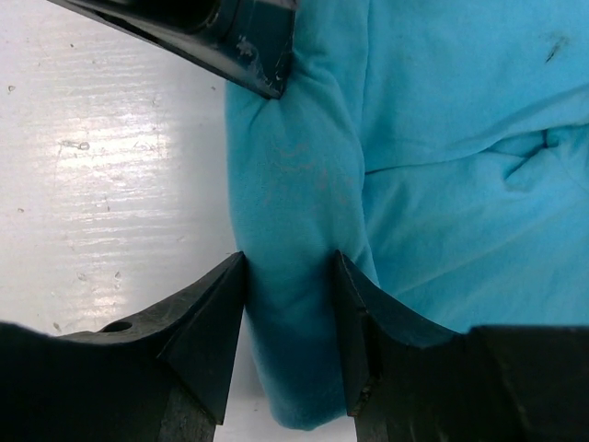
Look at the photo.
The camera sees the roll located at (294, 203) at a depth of 5.2 inches.
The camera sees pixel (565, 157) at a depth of 6.3 inches.
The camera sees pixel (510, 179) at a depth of 6.1 inches.
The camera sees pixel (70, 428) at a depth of 1.8 inches.
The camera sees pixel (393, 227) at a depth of 6.0 inches.
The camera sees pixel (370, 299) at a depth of 3.8 inches.
